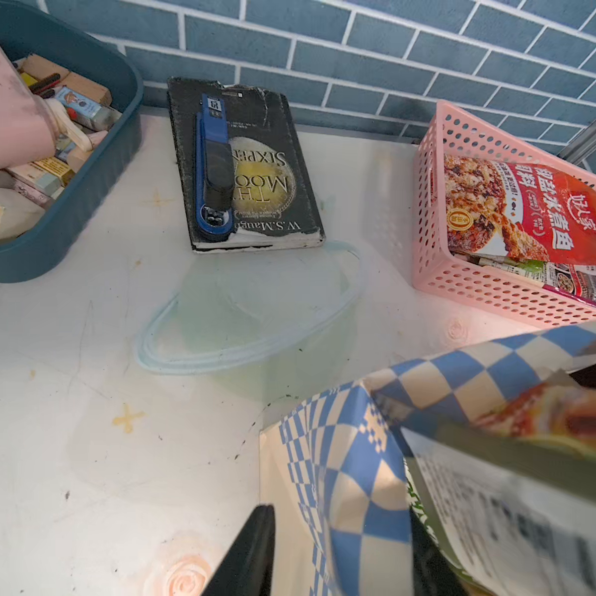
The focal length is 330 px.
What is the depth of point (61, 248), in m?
0.293
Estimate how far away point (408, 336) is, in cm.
40.8
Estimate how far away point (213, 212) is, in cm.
33.3
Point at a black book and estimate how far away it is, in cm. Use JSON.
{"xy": [277, 220], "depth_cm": 37.6}
